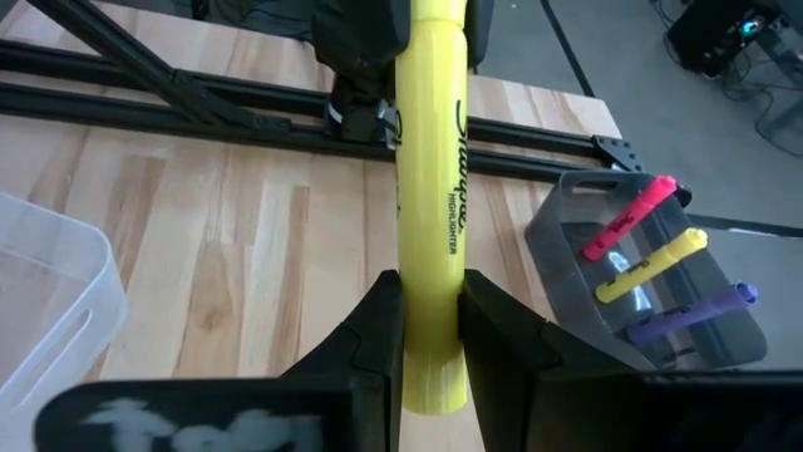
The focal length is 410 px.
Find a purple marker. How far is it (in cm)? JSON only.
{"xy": [737, 296], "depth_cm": 31.0}
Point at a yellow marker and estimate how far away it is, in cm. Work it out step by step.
Location: (430, 64)
Endpoints: (399, 207), (466, 207)
Apparent size = 466 - 399 = 67 px
True size ≈ 1.6 cm
Distance = focal length · true size / apparent size = 410 · 1.6 / 67 = 9.8 cm
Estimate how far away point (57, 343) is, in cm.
21.9
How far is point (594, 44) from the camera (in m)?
2.654
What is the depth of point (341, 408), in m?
0.036
